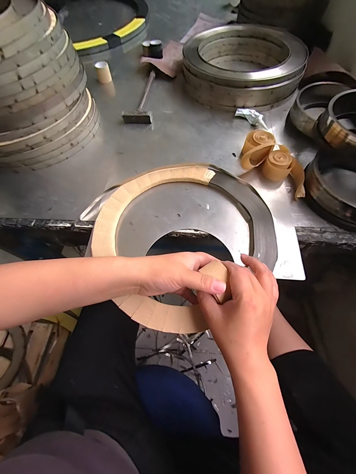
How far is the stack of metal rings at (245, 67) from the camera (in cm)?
55.3
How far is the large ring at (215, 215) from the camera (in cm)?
35.5
